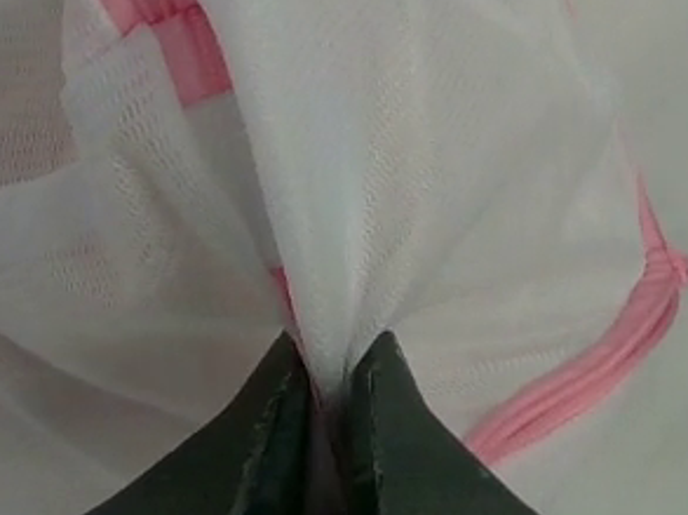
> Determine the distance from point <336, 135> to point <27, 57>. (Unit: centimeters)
12.1 cm
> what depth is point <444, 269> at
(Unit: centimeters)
15.9 cm
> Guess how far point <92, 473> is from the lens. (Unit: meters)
0.241 m
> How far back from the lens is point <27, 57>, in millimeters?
228 mm
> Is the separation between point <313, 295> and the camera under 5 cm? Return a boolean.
false
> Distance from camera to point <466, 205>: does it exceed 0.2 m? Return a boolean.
false
